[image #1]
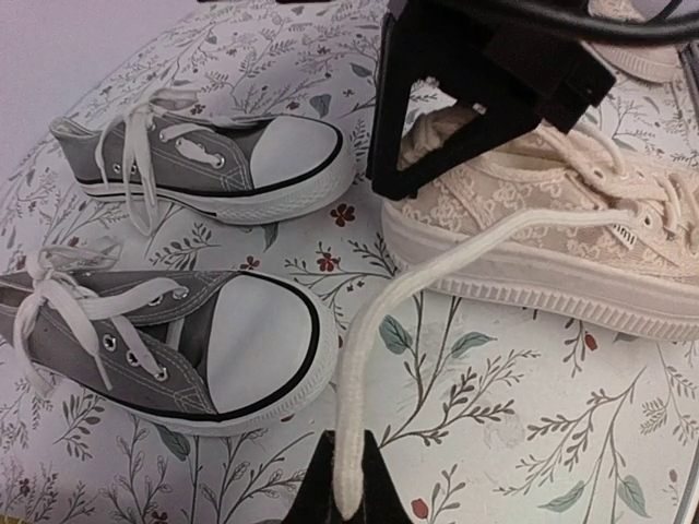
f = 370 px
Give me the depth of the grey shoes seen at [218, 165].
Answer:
215 millimetres
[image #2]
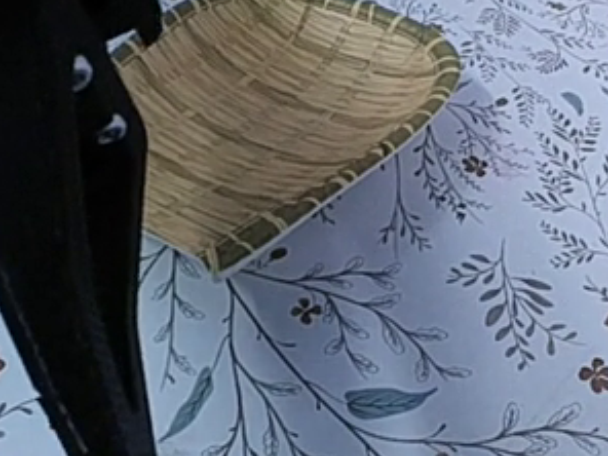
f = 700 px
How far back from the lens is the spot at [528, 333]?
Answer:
279 millimetres
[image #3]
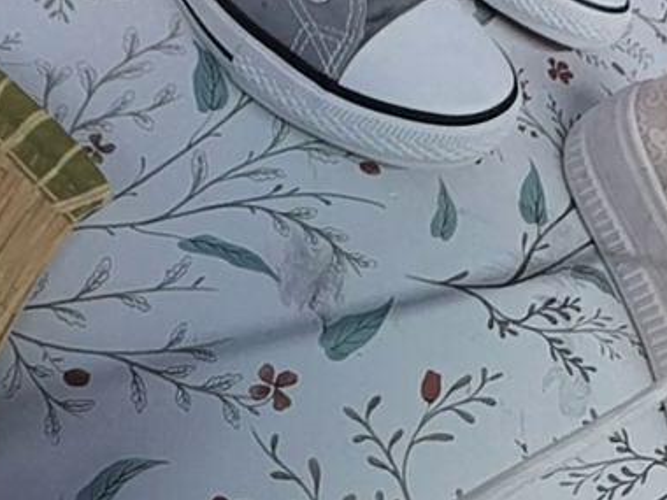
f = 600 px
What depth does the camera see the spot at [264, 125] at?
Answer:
221 millimetres
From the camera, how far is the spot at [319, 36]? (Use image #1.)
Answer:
367 millimetres
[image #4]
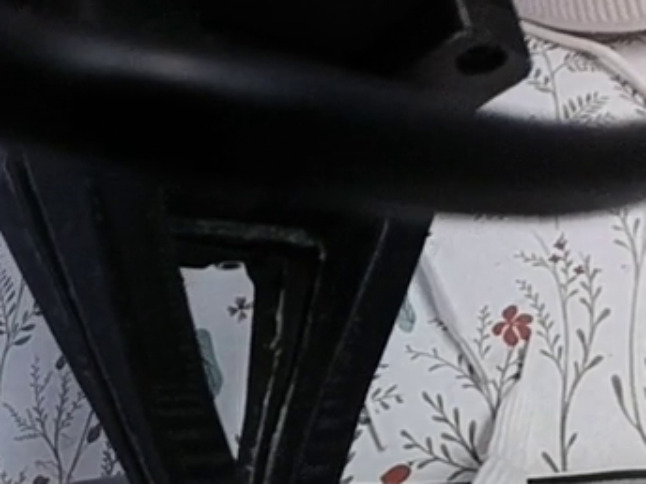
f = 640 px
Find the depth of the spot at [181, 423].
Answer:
79 millimetres
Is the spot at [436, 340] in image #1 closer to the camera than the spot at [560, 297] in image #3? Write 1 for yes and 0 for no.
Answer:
1
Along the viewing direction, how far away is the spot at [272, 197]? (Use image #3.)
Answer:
211 millimetres
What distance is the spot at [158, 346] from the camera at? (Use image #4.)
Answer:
78 millimetres
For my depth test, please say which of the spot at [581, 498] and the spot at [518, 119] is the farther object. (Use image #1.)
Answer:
the spot at [581, 498]
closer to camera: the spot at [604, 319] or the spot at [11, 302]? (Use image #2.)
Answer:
the spot at [11, 302]
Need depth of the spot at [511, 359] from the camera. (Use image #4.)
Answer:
196 millimetres
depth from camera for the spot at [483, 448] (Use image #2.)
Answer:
242 millimetres
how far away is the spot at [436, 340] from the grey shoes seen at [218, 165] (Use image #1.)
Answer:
163 millimetres
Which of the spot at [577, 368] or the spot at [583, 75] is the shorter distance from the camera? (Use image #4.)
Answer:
the spot at [577, 368]
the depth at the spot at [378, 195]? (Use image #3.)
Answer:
223 millimetres
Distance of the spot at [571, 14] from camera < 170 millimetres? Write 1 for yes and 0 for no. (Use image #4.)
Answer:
0
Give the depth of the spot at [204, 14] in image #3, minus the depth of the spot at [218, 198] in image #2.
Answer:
-77 millimetres
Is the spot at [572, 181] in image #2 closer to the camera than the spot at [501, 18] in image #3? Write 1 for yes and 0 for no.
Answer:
0
